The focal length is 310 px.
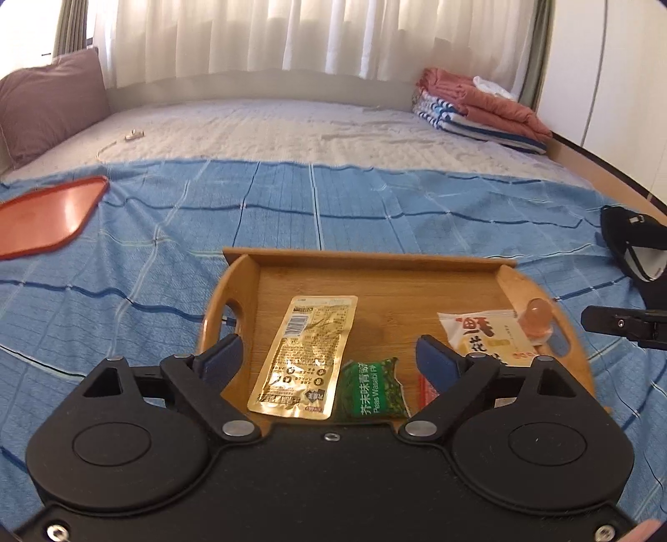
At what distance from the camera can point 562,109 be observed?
3.225 feet

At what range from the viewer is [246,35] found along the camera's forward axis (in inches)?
41.23

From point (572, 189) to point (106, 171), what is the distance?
1.166 metres

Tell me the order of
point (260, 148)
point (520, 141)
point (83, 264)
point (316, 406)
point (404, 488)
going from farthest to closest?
point (520, 141) → point (260, 148) → point (83, 264) → point (316, 406) → point (404, 488)

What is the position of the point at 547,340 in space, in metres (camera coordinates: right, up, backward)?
(0.237, -0.085, -0.277)

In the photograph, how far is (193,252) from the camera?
0.345 meters

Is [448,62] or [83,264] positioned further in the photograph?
[448,62]

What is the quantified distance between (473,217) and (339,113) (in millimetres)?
807

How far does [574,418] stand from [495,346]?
0.694ft

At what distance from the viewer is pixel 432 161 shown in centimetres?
76.2

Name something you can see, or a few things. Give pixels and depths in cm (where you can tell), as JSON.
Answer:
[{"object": "wooden tray", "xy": [375, 267], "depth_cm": 34.8}, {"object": "gold snack packet", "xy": [306, 355], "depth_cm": 23.7}, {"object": "black bag", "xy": [634, 246]}, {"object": "pink jelly cup", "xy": [538, 319], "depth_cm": 28.9}, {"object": "red tray", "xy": [45, 217]}, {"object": "brown pillow", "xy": [45, 109]}]

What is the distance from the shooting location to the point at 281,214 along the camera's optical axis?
1.427 ft

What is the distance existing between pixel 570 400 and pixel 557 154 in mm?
1488

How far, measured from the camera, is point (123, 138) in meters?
0.745

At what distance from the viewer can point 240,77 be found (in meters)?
1.169

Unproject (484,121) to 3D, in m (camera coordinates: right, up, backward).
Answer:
(0.587, 0.552, -1.021)

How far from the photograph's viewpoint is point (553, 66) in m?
0.976

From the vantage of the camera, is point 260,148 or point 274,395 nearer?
point 274,395
